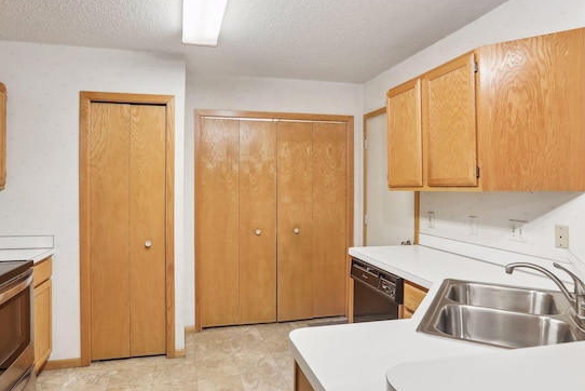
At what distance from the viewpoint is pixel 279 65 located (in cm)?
330

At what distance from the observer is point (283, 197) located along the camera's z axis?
146 inches

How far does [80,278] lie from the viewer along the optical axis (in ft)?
9.14

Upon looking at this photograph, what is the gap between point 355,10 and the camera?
7.51ft

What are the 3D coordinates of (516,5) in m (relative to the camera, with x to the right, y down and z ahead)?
(1.25, -1.06, 2.15)

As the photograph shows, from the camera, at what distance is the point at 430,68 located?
2893mm

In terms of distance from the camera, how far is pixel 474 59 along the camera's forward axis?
6.43 feet

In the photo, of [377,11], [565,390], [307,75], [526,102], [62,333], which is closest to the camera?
[565,390]

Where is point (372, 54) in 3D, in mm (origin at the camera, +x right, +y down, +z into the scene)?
(651, -1147, 3072)

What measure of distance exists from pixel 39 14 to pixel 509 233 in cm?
312

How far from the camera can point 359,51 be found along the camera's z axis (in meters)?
2.99

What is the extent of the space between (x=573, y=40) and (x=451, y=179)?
832 millimetres

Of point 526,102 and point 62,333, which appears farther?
point 62,333

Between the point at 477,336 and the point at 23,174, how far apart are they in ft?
9.97

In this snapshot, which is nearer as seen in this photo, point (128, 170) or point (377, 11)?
point (377, 11)

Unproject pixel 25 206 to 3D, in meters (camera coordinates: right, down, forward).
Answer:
(-1.98, 0.08, 2.69)

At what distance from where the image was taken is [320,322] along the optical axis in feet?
12.4

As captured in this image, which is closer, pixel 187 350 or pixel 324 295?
pixel 187 350

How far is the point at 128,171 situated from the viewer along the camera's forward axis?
2.87 meters

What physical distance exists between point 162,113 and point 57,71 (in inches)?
31.9

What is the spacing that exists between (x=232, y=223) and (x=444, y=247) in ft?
6.15

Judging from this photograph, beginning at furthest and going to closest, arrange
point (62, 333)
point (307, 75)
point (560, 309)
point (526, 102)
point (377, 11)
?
point (307, 75) > point (62, 333) > point (377, 11) > point (526, 102) > point (560, 309)

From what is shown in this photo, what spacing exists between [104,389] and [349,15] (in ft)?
9.58
